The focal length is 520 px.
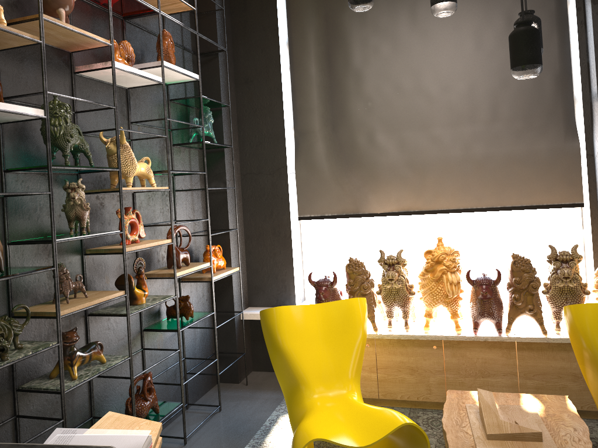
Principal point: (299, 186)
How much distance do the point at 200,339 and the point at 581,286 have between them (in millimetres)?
2728

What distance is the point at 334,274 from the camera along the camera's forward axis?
3.59m

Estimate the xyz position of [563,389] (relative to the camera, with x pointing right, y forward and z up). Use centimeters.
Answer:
(166, 325, -128)

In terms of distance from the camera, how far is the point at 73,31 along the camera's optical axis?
99.0 inches

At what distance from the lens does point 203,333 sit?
4.10m

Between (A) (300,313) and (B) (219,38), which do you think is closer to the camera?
(A) (300,313)

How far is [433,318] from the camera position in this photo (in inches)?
138

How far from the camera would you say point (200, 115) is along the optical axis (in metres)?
4.06

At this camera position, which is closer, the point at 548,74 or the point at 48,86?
the point at 48,86

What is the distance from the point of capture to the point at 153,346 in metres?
3.43

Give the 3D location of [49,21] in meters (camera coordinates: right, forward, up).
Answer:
(-1.14, 2.35, 0.75)

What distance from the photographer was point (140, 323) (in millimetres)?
3314

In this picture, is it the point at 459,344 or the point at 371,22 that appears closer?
the point at 459,344

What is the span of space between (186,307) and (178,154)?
1148 mm

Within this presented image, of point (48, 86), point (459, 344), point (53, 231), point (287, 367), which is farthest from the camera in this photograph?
point (459, 344)

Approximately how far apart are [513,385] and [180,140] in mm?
2883

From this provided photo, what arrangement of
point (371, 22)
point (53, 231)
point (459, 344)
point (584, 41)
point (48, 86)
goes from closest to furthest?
point (53, 231) < point (48, 86) < point (459, 344) < point (584, 41) < point (371, 22)

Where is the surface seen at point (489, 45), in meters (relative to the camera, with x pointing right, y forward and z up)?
(1.45, 3.94, 1.08)

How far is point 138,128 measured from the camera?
11.3ft

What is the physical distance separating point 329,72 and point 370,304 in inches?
75.5

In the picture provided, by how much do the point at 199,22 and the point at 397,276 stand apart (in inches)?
103

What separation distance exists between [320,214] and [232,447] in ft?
6.20

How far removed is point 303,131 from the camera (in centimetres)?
437
